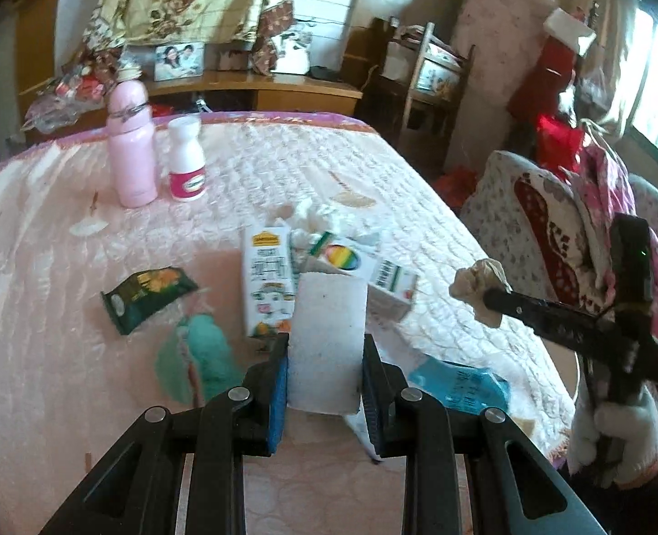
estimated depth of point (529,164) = 74.5 centimeters
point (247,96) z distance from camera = 117.4 centimeters
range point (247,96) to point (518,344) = 145.7 centimeters
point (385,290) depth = 23.5 centimeters
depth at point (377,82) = 135.2 centimeters
